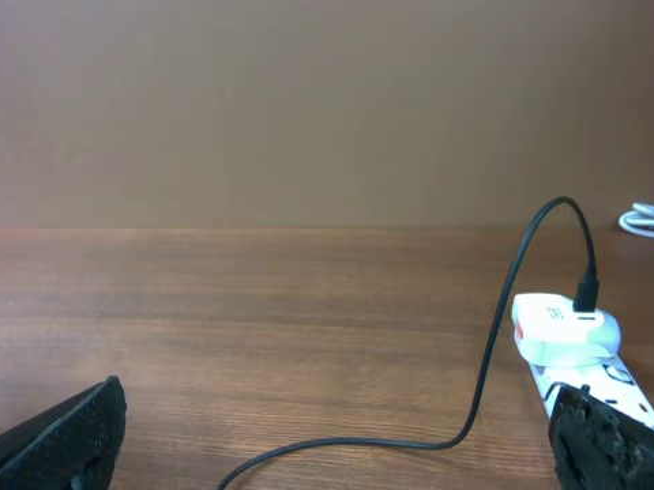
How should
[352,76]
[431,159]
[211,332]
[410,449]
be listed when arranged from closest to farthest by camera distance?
[410,449] → [211,332] → [352,76] → [431,159]

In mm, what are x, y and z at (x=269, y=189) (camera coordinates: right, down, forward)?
(-82, -79, 637)

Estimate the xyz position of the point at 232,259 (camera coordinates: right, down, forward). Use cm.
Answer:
(-12.2, 1.8, 57.4)

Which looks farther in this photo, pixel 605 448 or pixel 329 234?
pixel 329 234

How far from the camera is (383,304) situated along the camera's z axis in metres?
0.46

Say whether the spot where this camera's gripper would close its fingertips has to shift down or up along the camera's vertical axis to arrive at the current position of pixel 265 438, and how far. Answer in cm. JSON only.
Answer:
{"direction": "down", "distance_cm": 10.4}

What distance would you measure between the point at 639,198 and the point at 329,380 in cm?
50.8

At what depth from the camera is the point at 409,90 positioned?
0.56 metres

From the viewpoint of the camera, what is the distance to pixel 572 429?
0.279 ft

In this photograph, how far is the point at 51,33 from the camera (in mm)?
575

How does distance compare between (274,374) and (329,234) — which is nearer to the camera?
(274,374)

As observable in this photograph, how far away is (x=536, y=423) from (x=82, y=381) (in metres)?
0.37

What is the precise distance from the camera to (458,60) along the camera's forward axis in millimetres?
535

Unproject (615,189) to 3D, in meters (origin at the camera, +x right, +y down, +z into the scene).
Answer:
(0.390, -0.075, 0.583)

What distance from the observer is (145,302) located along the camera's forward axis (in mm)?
490

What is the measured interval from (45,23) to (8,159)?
0.704 feet

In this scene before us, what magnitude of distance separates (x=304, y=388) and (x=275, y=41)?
1.373 feet

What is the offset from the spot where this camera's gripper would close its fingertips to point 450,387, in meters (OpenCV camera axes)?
(0.096, 0.079, 0.255)

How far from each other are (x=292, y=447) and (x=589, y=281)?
0.810ft

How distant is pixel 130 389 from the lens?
0.37m

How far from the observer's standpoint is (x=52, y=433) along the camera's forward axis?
0.07 meters

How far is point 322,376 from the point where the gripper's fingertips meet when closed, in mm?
286

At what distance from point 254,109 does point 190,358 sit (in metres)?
0.34

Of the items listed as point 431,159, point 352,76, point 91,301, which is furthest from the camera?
point 431,159

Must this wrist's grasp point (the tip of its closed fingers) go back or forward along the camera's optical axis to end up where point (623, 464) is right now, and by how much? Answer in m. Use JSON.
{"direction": "back", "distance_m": 0.024}

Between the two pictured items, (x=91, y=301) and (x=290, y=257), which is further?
(x=290, y=257)

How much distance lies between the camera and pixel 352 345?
0.41m
